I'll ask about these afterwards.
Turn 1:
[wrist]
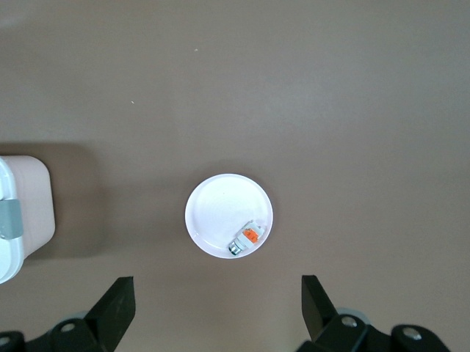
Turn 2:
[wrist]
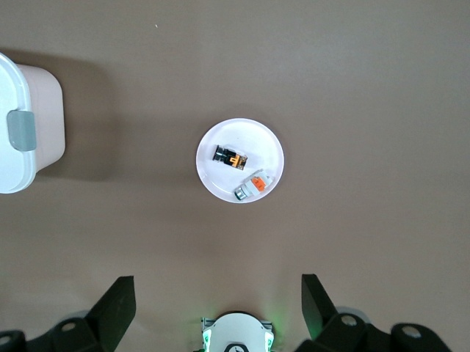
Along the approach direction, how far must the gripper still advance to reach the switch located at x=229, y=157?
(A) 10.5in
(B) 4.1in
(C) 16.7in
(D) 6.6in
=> C
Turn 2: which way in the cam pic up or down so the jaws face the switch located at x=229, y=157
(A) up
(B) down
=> A
